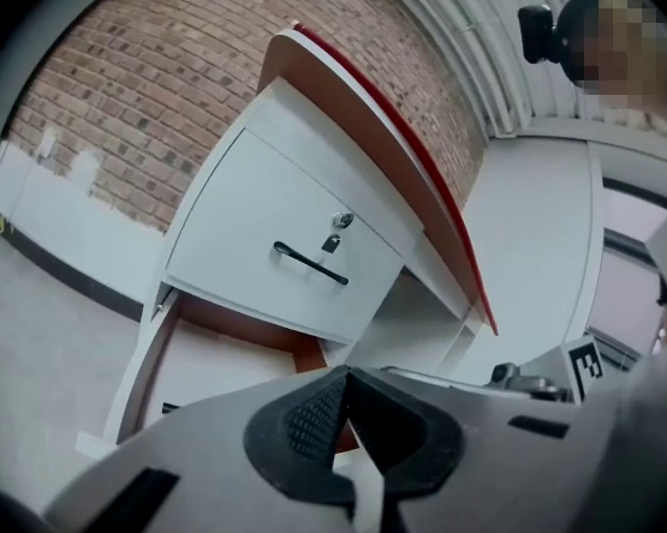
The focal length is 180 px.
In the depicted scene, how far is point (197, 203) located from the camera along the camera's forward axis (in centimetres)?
15.9

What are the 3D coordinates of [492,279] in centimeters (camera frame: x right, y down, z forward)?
(111.1, 7.5, 101.4)

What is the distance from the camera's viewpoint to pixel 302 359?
38.6 centimetres

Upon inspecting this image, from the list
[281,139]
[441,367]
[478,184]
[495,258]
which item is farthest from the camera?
[478,184]

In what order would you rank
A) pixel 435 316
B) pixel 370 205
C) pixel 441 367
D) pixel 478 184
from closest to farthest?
pixel 370 205
pixel 435 316
pixel 441 367
pixel 478 184

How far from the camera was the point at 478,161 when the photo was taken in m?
1.35

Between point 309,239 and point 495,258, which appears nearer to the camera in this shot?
point 309,239

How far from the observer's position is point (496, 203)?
116.9cm

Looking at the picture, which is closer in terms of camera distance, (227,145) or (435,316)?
(227,145)

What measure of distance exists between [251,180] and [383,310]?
2.860ft

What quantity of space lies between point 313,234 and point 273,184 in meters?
0.07

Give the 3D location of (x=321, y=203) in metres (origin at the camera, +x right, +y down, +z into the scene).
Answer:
(-0.015, -0.078, 0.220)

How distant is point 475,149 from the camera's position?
4.175ft

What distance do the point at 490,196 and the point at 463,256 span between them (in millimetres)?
1549

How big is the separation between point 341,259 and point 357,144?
0.527 feet

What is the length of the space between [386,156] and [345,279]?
174 millimetres

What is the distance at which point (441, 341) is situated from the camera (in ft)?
2.02

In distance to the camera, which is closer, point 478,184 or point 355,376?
point 355,376

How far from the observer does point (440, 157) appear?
1.07 meters

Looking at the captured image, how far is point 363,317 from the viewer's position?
1.008 feet

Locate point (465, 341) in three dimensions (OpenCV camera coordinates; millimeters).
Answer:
(687, 388, 763)

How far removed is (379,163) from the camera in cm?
23.5

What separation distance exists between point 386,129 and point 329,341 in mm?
356
